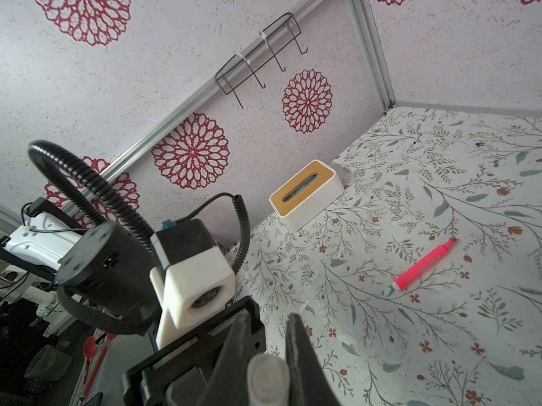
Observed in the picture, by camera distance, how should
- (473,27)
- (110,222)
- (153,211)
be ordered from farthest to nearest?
(153,211), (473,27), (110,222)

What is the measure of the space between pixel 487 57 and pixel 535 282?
0.43m

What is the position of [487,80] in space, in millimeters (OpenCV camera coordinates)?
(476, -252, 495)

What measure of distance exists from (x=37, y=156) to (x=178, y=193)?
0.55 m

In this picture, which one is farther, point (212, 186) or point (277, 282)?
point (212, 186)

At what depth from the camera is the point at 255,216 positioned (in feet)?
2.59

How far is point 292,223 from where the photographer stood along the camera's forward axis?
581 millimetres

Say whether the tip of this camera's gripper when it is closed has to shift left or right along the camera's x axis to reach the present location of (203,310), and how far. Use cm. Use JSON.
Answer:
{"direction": "left", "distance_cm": 3.6}

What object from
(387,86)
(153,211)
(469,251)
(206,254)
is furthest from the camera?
(387,86)

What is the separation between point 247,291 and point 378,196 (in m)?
0.37

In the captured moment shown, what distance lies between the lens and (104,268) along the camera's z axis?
0.576 feet

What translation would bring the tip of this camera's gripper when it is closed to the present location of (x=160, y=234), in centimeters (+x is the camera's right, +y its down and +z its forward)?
(-6.0, -3.1, 3.2)

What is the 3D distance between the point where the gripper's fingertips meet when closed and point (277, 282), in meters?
0.45

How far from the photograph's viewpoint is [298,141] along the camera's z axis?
2.409 feet

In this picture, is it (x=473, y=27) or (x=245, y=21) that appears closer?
(x=473, y=27)

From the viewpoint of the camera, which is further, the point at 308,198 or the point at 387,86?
the point at 387,86

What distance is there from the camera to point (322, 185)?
0.56 m

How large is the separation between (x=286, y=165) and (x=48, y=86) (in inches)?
24.02

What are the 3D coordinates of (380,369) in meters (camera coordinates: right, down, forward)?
(0.154, 0.219, 0.325)

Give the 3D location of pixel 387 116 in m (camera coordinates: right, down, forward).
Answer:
(0.358, -0.250, 0.698)

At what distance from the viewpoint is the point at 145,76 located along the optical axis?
0.53 m

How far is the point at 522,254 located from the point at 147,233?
18.13 inches

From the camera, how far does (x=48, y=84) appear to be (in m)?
0.48

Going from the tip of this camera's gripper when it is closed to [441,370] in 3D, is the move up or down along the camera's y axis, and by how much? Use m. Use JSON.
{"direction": "down", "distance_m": 0.148}

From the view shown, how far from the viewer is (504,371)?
263 millimetres

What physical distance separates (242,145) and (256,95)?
5.38 inches

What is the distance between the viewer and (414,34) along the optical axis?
1.842ft
